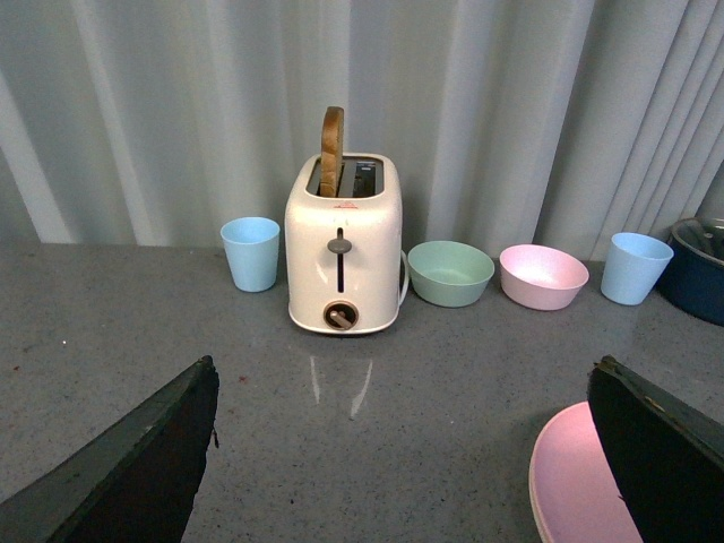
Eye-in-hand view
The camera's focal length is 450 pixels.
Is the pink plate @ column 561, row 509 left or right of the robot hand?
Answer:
right
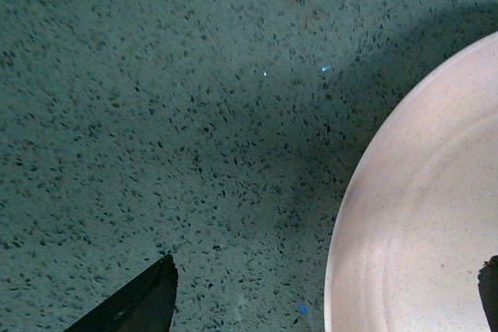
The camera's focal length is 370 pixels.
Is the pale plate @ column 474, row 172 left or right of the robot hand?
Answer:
right
